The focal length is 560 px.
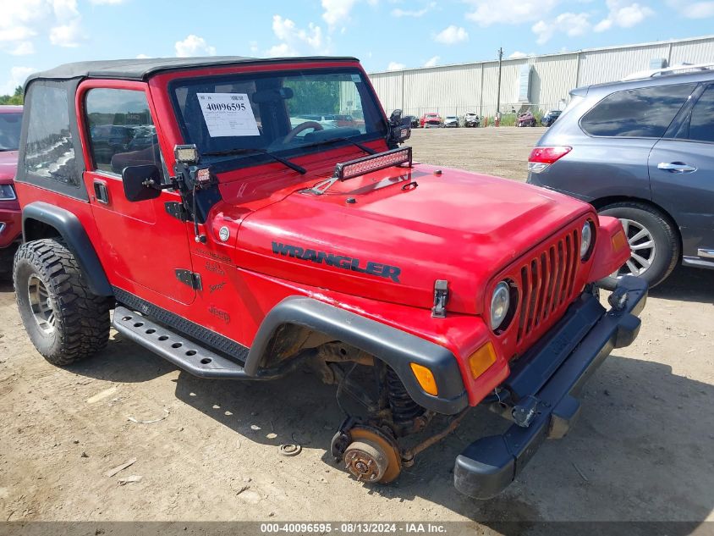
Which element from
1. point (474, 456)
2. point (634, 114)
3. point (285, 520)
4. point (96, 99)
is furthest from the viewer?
point (634, 114)

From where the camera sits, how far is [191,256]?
10.1 feet

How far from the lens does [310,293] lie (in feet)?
8.36

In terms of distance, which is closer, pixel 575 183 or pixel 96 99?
pixel 96 99

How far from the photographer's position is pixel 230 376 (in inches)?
117

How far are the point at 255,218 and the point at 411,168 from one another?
1267 mm

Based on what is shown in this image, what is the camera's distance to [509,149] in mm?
21511

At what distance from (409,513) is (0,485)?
216 centimetres

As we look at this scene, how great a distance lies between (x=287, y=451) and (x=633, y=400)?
2.16 meters

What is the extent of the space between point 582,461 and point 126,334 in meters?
2.75

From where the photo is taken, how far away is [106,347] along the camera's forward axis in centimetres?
440

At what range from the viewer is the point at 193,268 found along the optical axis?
10.2 ft

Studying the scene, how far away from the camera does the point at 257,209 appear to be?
9.51 feet

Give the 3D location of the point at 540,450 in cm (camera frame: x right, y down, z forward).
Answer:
(101, 100, 311)

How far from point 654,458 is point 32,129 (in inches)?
183

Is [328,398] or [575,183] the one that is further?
[575,183]

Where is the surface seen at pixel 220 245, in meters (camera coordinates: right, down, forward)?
(-0.69, -0.11, 2.87)

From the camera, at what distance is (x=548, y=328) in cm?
287

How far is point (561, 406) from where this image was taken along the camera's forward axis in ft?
7.99

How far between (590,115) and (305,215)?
371 cm

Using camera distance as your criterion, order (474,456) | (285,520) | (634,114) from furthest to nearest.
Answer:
(634,114), (285,520), (474,456)

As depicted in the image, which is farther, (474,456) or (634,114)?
(634,114)

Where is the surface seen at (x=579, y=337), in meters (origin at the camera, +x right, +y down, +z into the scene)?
(1.14, 0.36, 2.89)
